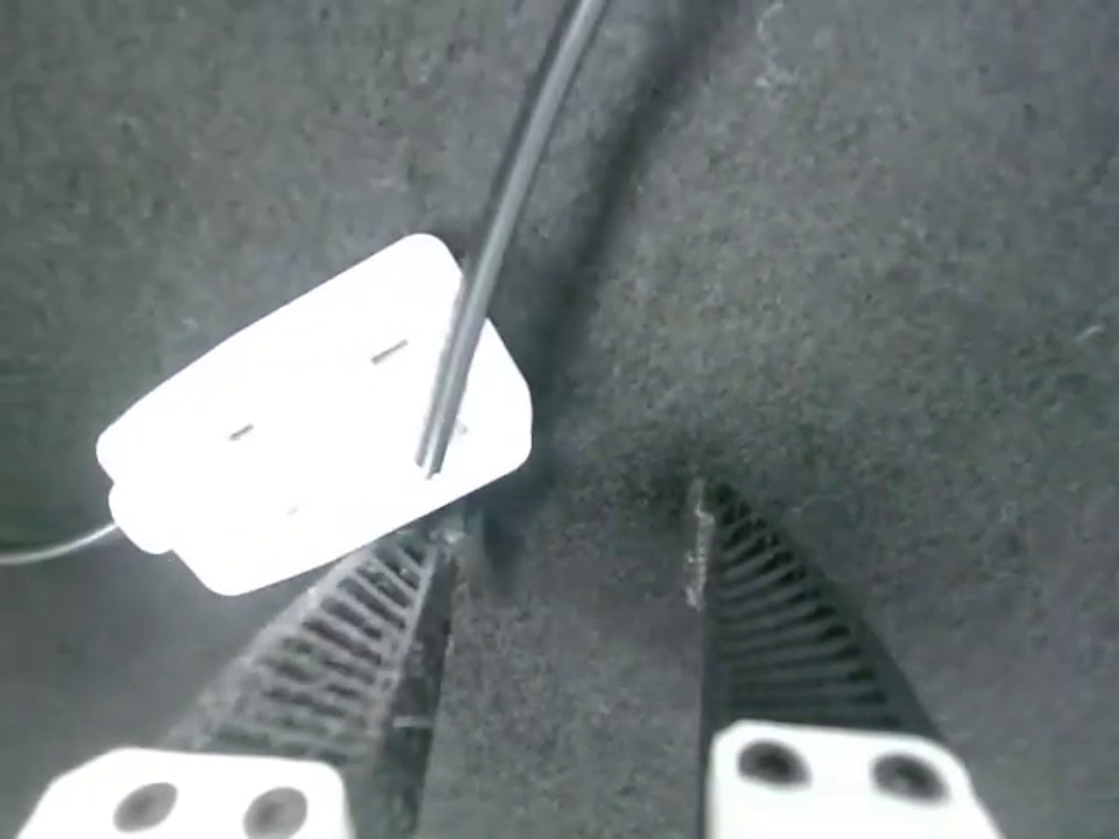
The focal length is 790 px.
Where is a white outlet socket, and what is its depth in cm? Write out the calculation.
Pixel: (315, 439)
Edges: (248, 325), (370, 541)
Size in pixels = sqrt((370 - 248)^2 + (541 - 325)^2) = 248 px
True size: about 3.4 cm
Depth = focal length * true size / size in pixels = 790 * 3.4 / 248 = 10.8 cm
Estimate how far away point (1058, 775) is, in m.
0.133
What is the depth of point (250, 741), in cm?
8.2
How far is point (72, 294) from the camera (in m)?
0.111
